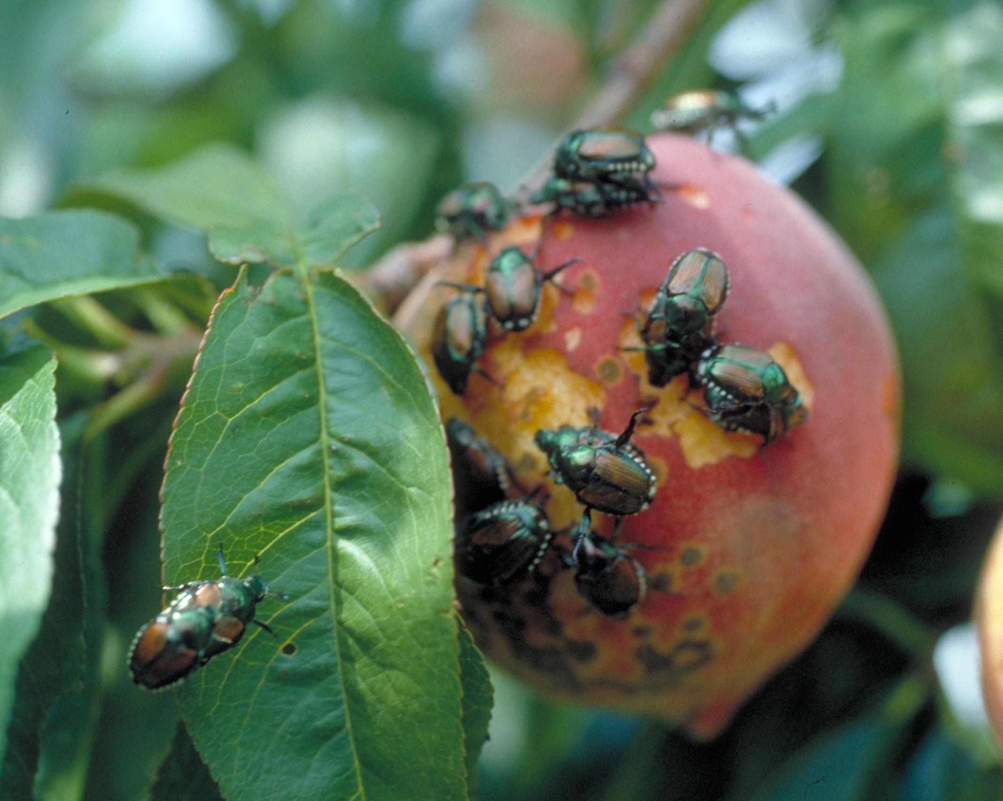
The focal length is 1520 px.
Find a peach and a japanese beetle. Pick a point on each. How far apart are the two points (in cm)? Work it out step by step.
Peach: pixel (713, 480), depth ~ 14.5 cm
Japanese beetle: pixel (196, 627), depth ~ 12.8 cm
Difference across the image ~ 4.8 cm
Depth difference = 14.5 - 12.8 = 1.7 cm
Total distance = sqrt(difference across the image**2 + depth difference**2) = sqrt(4.8**2 + 1.7**2) = 5.1 cm
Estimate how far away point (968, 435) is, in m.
0.19
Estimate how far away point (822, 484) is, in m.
0.15
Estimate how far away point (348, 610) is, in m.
0.13
